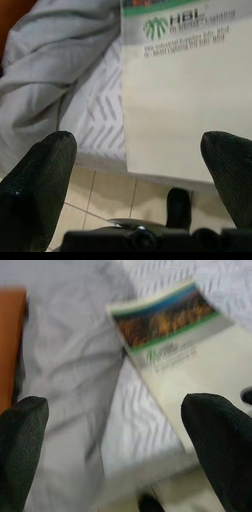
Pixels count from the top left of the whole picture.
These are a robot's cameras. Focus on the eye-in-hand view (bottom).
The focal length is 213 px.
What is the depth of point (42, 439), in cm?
9.4
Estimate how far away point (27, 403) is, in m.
0.088
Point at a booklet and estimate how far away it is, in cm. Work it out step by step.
Location: (185, 349)
Edges: (146, 384), (248, 333)
Size in pixels = sqrt((248 - 146)**2 + (384 - 333)**2) = 114 px
Real size ~ 20.2 cm
Distance = focal length * real size / size in pixels = 213 * 20.2 / 114 = 37.7 cm
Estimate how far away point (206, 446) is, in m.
0.078
